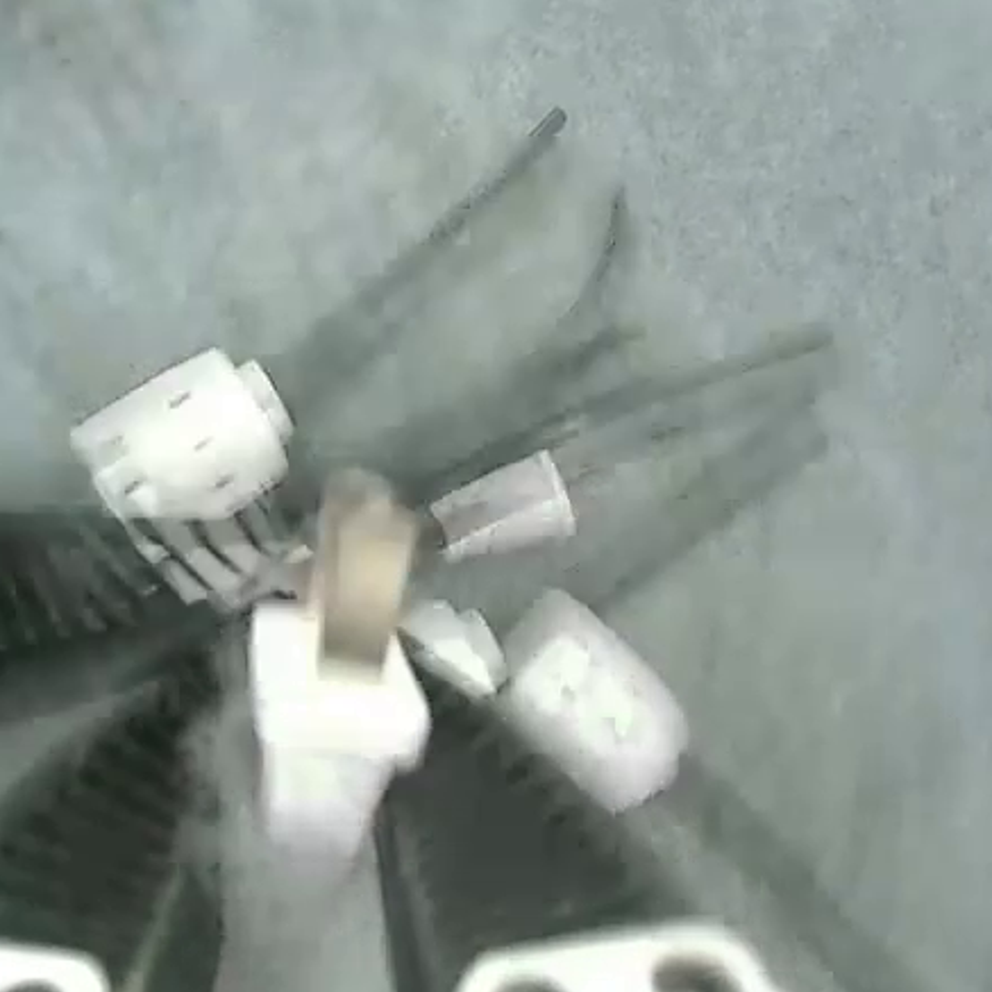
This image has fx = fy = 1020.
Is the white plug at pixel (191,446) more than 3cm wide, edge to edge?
Yes
